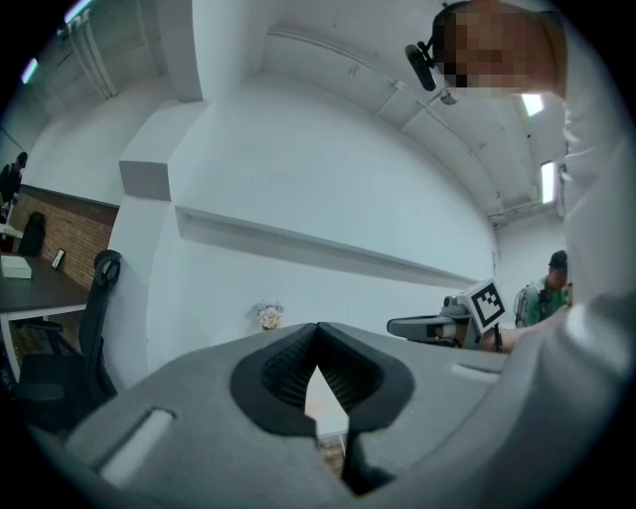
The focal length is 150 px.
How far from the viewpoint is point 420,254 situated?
1.130m

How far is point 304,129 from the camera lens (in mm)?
939

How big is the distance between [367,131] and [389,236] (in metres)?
1.040

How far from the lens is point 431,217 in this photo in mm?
1280

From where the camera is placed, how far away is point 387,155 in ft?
3.907

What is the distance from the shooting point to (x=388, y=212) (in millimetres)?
1066

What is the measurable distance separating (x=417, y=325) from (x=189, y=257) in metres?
1.091

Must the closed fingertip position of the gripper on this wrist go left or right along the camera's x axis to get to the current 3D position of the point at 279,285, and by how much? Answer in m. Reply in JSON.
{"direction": "left", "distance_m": 0.241}

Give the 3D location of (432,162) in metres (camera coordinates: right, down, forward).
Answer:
(1.536, -1.200, 1.525)

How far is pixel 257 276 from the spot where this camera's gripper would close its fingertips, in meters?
0.851

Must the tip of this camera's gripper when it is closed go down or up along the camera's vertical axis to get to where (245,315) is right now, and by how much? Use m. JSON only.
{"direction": "down", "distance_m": 0.328}

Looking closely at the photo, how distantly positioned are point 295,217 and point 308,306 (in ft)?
1.862

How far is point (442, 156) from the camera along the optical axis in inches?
60.46

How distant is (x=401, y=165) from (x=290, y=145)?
108.5 cm

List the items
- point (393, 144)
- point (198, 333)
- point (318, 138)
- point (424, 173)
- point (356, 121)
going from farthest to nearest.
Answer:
point (424, 173), point (393, 144), point (356, 121), point (318, 138), point (198, 333)

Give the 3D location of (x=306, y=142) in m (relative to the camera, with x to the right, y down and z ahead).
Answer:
(-0.076, -0.783, 0.926)

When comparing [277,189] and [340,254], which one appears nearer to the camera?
[277,189]

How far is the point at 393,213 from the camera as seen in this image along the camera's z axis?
1.082 m

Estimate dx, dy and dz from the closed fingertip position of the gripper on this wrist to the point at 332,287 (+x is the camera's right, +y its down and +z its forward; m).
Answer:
(0.096, 0.189, 0.899)

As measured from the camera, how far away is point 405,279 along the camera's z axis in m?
1.231

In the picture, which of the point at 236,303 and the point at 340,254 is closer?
the point at 236,303

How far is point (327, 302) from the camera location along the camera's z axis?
3.226 ft

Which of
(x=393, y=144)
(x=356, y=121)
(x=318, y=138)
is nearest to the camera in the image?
(x=318, y=138)

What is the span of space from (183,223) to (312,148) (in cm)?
98.8

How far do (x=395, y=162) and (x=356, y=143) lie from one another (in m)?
0.437

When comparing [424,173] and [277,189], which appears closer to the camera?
[277,189]

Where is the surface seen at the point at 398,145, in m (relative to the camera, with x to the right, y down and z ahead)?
(0.883, -1.158, 1.301)
